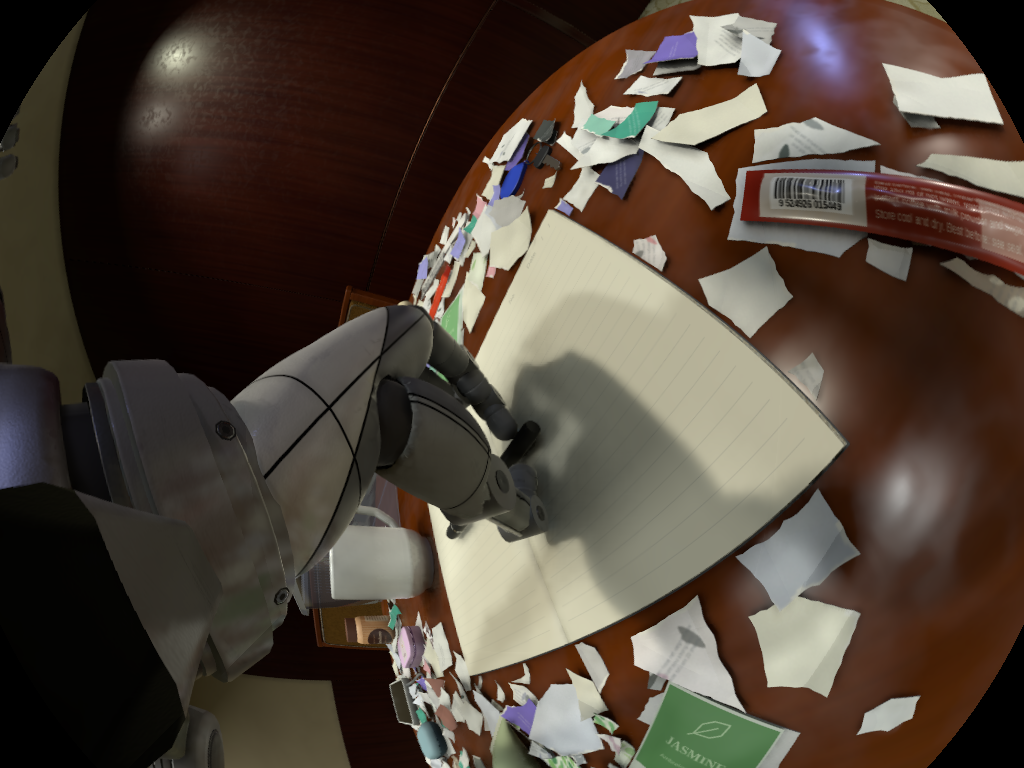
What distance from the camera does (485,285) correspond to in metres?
0.285

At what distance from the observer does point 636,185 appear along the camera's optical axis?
0.463ft

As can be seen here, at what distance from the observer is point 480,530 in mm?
217

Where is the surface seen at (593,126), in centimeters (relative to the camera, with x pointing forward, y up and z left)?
(16.6, 16.1, -5.1)

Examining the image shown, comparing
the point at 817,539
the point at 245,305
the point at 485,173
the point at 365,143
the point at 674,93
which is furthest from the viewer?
the point at 245,305

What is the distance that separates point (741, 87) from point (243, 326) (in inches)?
70.21

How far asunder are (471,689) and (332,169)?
55.67 inches

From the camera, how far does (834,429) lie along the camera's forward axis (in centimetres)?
6.1

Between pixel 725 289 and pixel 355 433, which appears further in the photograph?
pixel 725 289

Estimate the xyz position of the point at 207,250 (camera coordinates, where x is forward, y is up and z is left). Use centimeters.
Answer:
(93.7, 55.5, 126.6)

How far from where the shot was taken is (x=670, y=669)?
0.269ft

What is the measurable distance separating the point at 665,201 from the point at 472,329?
20.0 centimetres

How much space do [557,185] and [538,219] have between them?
0.029m

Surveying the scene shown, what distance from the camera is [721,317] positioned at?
100 millimetres

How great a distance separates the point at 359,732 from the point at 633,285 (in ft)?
7.498

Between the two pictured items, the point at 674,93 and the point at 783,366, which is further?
the point at 674,93

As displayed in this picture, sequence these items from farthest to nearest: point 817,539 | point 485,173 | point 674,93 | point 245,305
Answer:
1. point 245,305
2. point 485,173
3. point 674,93
4. point 817,539

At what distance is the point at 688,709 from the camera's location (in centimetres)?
6.8

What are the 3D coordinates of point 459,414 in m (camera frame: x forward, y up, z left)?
(0.096, -0.009, 0.015)

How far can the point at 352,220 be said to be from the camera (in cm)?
111.2

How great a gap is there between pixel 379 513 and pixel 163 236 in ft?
5.231

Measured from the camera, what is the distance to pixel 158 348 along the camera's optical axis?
1.087m

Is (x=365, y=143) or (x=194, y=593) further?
(x=365, y=143)
